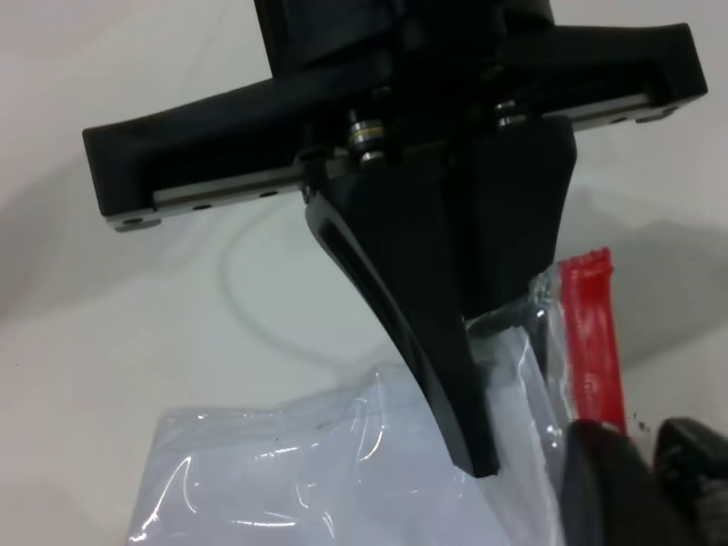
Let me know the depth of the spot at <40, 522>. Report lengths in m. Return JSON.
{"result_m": 0.274}
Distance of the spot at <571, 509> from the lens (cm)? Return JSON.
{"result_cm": 11.7}
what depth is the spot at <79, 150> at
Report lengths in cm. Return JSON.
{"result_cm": 40.2}
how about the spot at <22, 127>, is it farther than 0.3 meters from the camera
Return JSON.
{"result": true}
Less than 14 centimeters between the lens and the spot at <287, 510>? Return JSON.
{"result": false}
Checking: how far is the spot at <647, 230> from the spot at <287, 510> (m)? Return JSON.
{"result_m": 0.162}
